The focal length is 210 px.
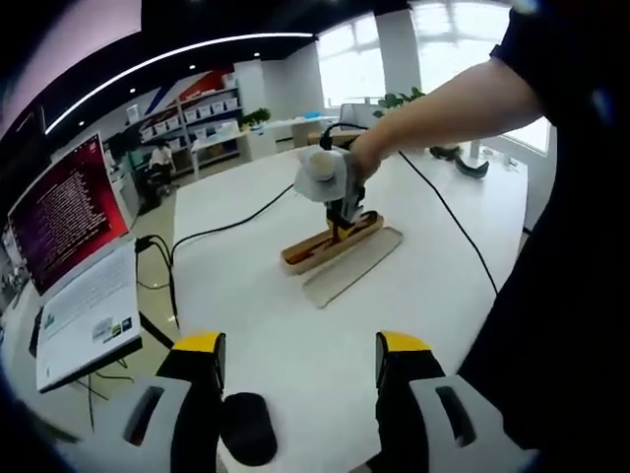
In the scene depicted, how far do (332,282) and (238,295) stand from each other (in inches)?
6.31

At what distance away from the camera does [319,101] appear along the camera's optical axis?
3.57 meters

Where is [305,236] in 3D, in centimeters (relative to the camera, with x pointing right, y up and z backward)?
(-1.2, 0.5, -43.9)

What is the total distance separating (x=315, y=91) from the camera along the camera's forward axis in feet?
11.43

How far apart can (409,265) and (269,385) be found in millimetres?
288

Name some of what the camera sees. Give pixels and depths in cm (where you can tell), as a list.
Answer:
- lid [351,264]: 35.6 cm
- laptop [74,266]
- black mouse [246,429]
- case [310,251]: 38.3 cm

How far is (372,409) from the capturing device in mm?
169

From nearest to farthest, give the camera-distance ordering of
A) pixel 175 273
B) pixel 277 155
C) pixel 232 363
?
pixel 232 363, pixel 175 273, pixel 277 155

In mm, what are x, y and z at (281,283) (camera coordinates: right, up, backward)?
(-51, -75, -346)

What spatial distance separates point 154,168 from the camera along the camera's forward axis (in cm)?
279.9

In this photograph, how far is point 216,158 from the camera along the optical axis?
356.2 cm

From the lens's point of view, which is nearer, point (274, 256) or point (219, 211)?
point (274, 256)

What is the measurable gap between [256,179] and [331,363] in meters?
0.72

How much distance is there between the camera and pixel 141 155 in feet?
9.24

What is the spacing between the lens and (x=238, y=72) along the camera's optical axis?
10.154ft

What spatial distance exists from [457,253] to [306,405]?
36.4 centimetres

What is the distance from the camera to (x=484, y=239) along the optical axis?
0.35 m

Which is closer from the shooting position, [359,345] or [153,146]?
[359,345]
